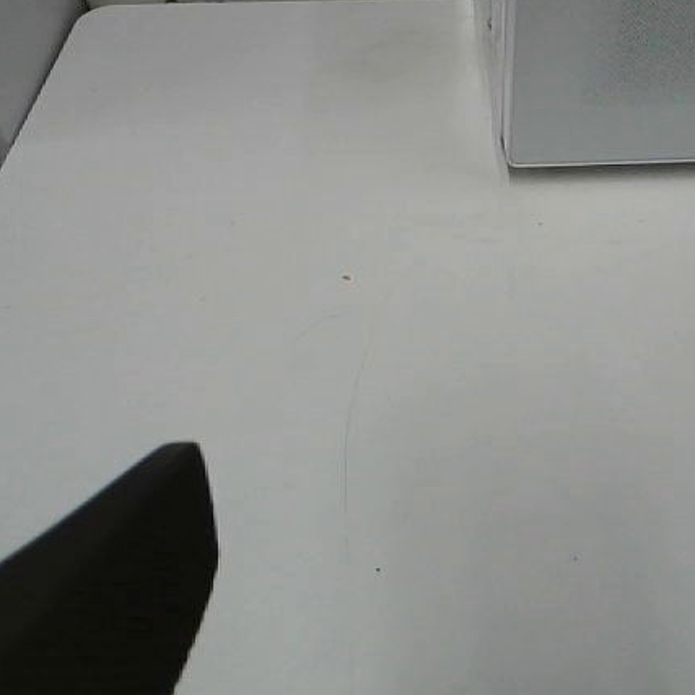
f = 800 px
the white microwave at (637, 57) distance from viewpoint = 46.8cm
lateral and vertical gripper move to the white microwave at (637, 57) = 10.7cm right, 4.2cm up
